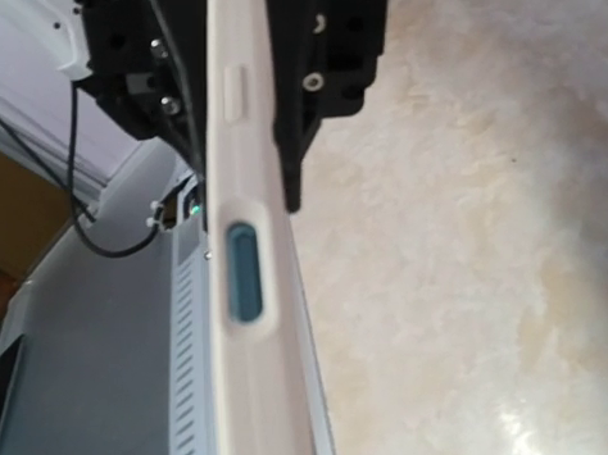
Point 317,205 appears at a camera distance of 428 mm.
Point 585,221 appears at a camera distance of 265 mm.
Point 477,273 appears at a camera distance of 297 mm.
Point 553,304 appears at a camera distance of 257 mm.
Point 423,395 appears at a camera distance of 284 mm.
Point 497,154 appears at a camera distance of 325 mm.
